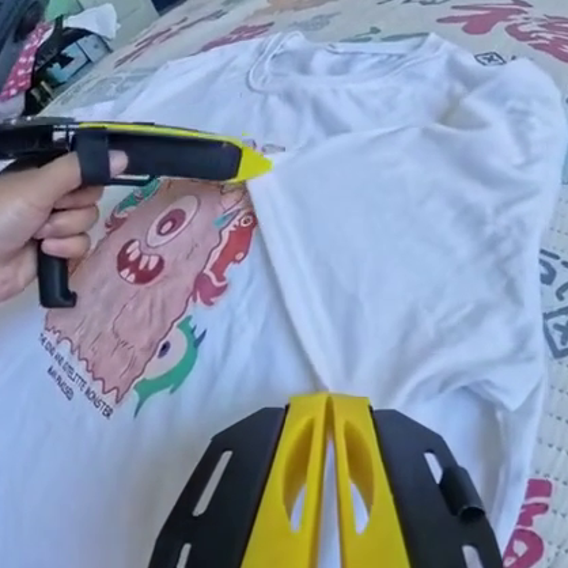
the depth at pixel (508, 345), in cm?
15.7
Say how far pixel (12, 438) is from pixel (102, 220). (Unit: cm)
19.2
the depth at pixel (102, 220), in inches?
12.9
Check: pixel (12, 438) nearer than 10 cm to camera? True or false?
False
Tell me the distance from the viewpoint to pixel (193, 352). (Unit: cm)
21.1
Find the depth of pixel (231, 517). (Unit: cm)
6.9
